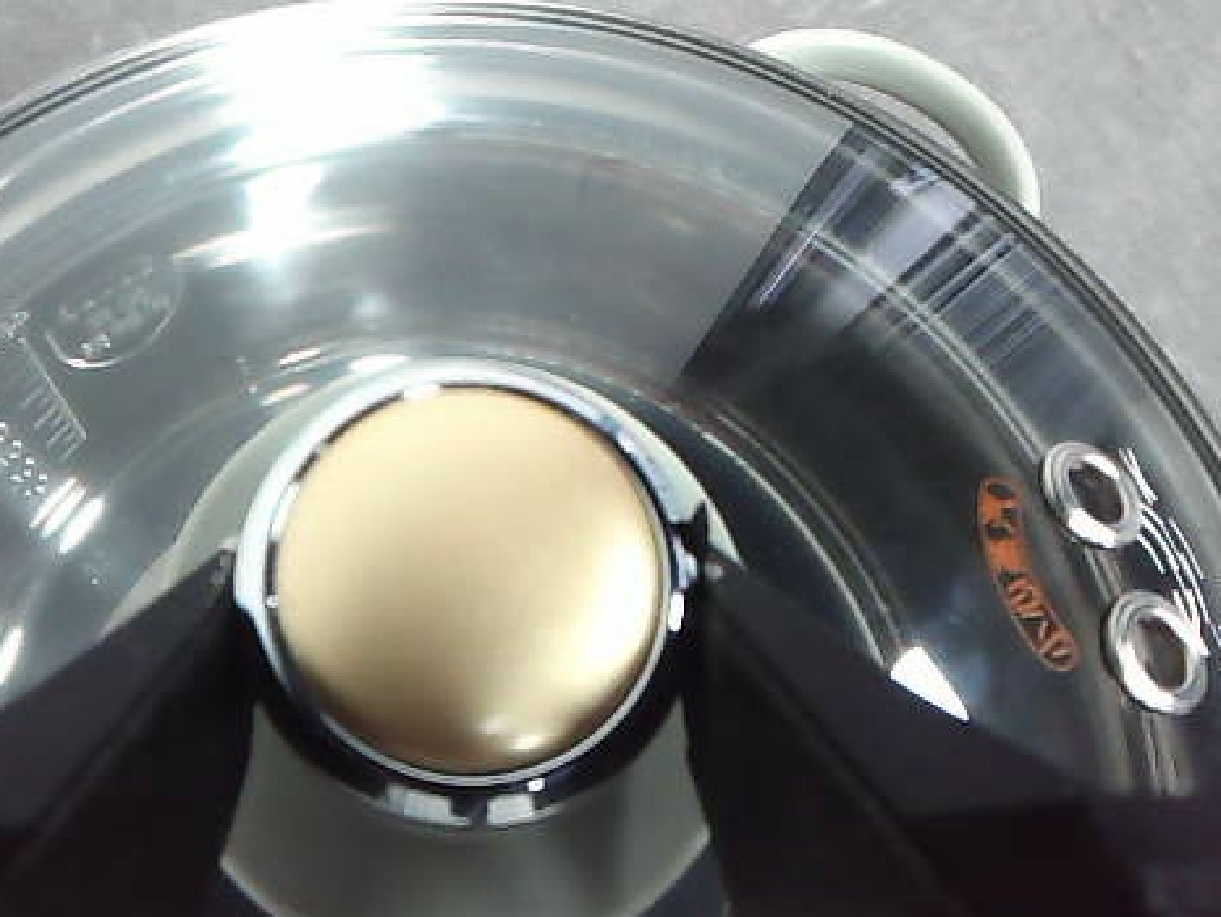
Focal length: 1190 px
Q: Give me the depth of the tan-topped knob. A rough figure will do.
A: approx. 0.11 meters
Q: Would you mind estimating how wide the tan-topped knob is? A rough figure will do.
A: approx. 0.04 meters
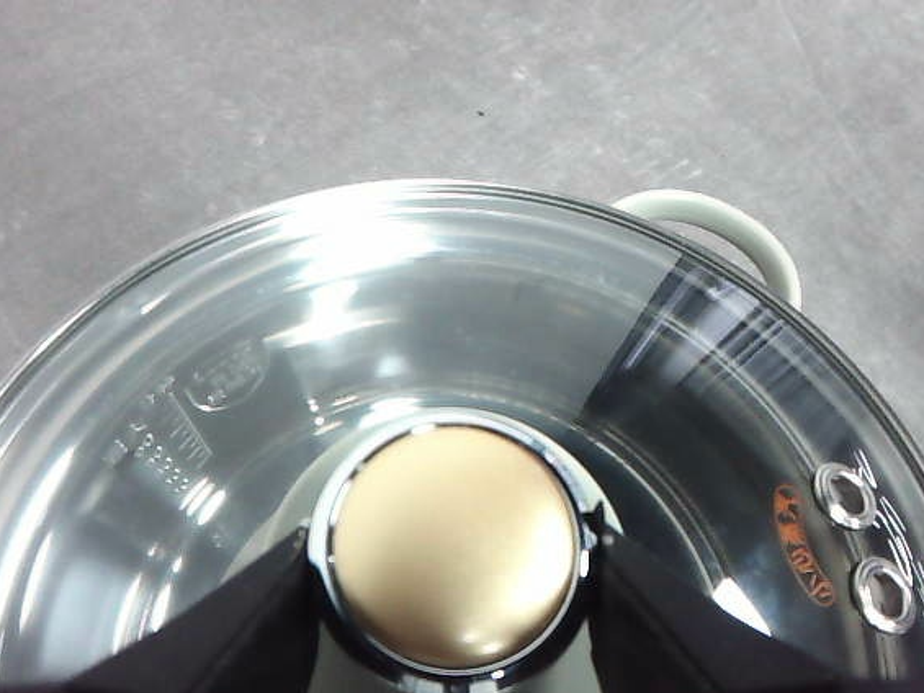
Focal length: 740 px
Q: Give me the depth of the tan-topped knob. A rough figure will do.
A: approx. 0.11 meters
